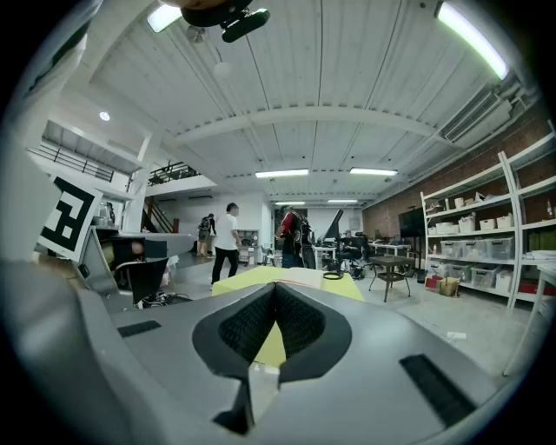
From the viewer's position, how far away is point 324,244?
3.724 metres

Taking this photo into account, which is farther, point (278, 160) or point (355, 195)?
point (355, 195)

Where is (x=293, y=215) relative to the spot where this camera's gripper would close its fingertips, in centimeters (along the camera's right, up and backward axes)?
(23.8, 10.7, -186.0)

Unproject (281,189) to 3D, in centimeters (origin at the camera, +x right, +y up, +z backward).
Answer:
(15.2, 115.9, -490.7)

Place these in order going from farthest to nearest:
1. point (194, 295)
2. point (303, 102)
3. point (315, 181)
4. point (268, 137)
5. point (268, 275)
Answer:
point (315, 181) → point (268, 137) → point (194, 295) → point (303, 102) → point (268, 275)

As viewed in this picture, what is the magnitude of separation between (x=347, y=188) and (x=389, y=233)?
225.0cm

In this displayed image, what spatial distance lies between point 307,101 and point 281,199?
430.2 cm

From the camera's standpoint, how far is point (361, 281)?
8.627ft

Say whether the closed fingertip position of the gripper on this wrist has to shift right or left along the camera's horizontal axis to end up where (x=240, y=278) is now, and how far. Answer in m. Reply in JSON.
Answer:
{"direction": "left", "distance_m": 0.251}

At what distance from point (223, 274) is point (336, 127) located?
4202mm

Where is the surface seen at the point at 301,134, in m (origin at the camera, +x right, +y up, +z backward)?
(0.440, 1.565, -2.147)

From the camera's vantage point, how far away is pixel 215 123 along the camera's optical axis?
5.877 feet

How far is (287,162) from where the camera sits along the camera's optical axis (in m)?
3.136

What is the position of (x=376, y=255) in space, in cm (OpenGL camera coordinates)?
(340.5, -122.9, -383.7)

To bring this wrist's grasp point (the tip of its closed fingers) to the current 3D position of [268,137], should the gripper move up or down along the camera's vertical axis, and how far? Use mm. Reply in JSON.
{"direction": "up", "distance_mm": 1615}

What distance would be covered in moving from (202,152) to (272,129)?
5.637 ft

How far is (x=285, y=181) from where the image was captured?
420.5cm

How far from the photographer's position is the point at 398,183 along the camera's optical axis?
3.441 m

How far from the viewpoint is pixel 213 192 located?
5.086 metres

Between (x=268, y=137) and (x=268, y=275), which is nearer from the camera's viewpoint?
(x=268, y=275)

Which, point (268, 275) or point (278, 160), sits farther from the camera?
point (278, 160)

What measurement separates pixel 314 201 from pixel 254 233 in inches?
109.55

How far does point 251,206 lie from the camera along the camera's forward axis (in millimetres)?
4996

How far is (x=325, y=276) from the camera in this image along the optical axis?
2.800ft

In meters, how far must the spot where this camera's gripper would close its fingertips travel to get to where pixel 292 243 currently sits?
1.898

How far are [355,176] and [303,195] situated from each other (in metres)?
2.266

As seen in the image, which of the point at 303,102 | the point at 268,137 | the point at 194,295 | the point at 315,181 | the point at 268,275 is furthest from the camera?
the point at 315,181
